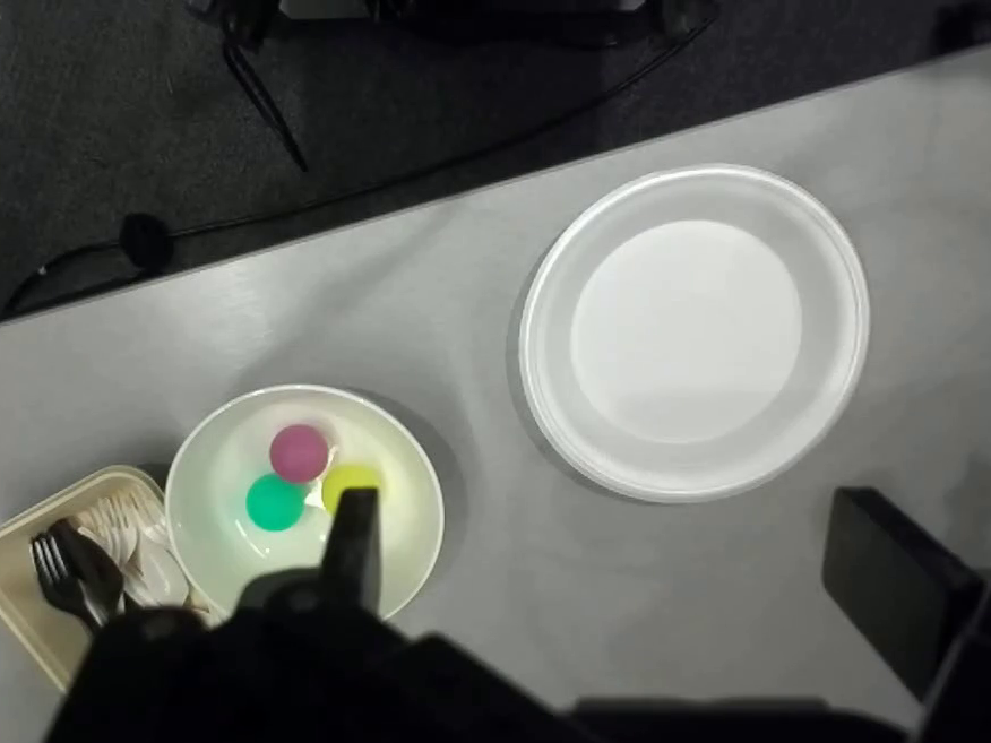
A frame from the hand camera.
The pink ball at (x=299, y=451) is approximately 3.9 centimeters in width.
